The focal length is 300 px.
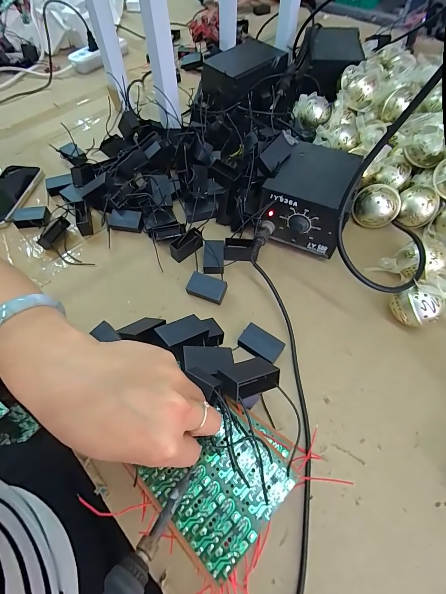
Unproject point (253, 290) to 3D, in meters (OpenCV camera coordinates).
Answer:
(0.040, -0.010, 0.401)

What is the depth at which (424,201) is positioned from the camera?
42.5 centimetres

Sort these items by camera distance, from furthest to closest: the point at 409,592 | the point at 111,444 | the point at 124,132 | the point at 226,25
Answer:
the point at 226,25 → the point at 124,132 → the point at 409,592 → the point at 111,444

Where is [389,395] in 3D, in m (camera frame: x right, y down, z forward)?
(0.181, 0.106, 0.339)

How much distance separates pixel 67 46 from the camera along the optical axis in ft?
2.663

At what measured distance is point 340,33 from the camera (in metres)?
0.645

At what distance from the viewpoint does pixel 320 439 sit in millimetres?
316

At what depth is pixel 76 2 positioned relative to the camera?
0.779 metres

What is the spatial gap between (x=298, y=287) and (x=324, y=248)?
65mm

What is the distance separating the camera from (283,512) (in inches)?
11.25

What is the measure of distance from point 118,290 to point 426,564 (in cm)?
41.6

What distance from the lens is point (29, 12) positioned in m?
0.719

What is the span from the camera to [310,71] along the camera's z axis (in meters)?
0.601

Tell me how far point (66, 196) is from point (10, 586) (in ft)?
1.583

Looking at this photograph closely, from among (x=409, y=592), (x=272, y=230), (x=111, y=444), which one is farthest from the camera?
(x=272, y=230)

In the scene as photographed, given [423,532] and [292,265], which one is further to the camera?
[292,265]

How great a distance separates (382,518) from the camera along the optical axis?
0.283 metres

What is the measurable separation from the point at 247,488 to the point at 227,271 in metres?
0.260

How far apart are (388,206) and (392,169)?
0.078 metres

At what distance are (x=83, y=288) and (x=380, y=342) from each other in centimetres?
38.7

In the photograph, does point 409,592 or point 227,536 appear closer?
point 227,536

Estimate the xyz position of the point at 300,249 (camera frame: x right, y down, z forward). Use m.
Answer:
(0.111, -0.070, 0.439)

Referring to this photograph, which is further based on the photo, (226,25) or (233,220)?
(226,25)
